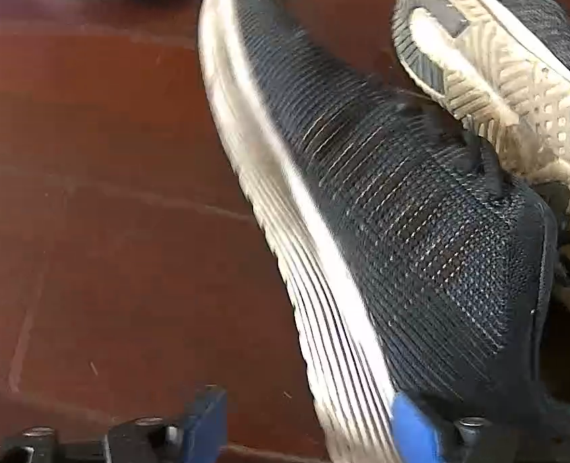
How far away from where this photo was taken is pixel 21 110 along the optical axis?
0.282 m

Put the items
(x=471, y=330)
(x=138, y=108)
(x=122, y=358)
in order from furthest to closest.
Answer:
1. (x=138, y=108)
2. (x=122, y=358)
3. (x=471, y=330)

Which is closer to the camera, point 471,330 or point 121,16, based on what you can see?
point 471,330

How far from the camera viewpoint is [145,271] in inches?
10.02

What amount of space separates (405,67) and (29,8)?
0.914 ft

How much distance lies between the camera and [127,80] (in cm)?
29.9

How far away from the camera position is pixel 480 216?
154 millimetres

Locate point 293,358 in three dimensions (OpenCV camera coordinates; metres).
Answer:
(0.004, 0.063, 0.246)

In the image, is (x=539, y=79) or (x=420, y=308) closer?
(x=420, y=308)

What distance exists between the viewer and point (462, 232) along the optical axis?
0.152 metres

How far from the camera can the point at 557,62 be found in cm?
23.2

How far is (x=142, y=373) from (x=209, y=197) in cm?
10.1

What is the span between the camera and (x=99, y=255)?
0.254 metres

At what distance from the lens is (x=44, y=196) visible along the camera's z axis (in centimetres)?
26.2

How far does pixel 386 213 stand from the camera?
0.520 feet

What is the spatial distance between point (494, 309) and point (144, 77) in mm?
253

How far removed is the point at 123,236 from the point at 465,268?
18.2cm

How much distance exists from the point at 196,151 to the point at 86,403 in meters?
0.150

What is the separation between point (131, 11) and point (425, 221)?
10.88 inches

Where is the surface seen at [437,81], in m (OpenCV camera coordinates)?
(0.095, -0.097, 0.300)

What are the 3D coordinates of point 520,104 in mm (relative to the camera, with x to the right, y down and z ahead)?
(130, -74, 254)

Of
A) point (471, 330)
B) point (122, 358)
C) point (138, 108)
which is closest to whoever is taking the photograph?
point (471, 330)

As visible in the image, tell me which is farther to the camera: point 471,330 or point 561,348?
point 561,348
